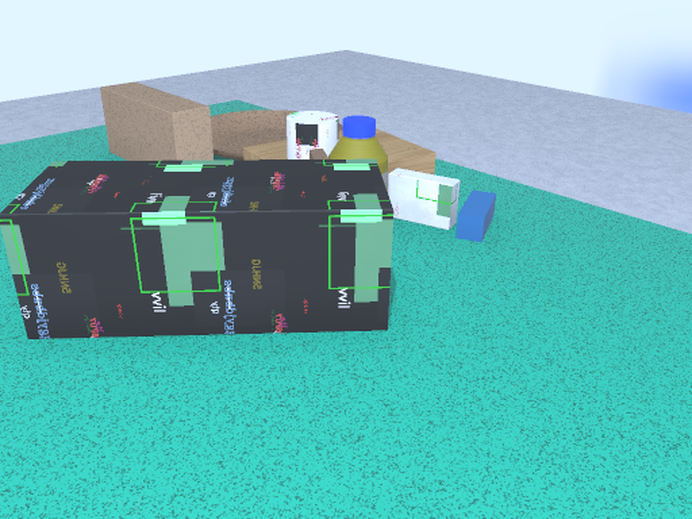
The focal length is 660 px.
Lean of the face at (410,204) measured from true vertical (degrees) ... 0°
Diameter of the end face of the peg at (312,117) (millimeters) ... 52 millimetres
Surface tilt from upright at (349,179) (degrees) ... 90°
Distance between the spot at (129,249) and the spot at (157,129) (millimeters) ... 336 millimetres
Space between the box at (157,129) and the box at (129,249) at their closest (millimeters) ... 198 millimetres
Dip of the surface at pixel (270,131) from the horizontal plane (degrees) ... 2°
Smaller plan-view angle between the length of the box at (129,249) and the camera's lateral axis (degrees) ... 4°
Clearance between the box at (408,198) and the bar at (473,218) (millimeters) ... 7 millimetres
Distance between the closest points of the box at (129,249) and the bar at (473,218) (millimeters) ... 99 millimetres
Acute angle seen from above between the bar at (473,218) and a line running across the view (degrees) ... 69°
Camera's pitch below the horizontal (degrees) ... 27°
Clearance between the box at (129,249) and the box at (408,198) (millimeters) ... 102 millimetres
